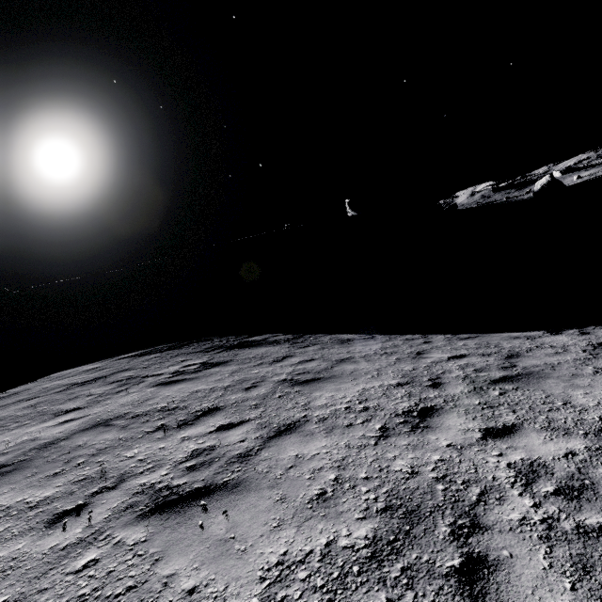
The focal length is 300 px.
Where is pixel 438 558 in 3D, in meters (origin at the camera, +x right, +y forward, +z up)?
(1.04, 2.28, -1.95)

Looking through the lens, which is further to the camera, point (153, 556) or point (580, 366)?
point (580, 366)

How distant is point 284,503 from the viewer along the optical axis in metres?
3.12

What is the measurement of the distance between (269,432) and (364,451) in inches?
65.8

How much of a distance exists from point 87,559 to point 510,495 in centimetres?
396

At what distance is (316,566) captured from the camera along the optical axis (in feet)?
7.68

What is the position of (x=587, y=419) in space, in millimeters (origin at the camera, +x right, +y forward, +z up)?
(3810, 4004, -1583)

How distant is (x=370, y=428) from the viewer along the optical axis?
4.51 meters

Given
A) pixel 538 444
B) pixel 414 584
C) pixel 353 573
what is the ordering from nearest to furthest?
pixel 414 584 < pixel 353 573 < pixel 538 444

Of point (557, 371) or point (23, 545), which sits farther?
point (557, 371)

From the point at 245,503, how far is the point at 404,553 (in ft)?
5.40

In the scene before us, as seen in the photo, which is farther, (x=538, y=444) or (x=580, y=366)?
(x=580, y=366)

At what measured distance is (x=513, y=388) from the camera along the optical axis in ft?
17.8

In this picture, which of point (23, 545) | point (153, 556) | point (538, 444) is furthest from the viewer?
point (538, 444)

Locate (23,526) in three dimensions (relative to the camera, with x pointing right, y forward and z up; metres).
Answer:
(-3.11, 3.38, -2.53)

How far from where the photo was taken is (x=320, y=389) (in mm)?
6691

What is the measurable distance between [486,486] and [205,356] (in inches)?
410

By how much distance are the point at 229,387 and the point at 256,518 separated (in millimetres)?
4864

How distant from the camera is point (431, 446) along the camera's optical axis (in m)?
3.83

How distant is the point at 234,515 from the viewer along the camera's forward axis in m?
3.04

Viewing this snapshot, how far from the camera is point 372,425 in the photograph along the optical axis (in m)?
4.59

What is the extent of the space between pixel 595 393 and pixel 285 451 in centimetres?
497

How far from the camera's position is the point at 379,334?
11984 mm
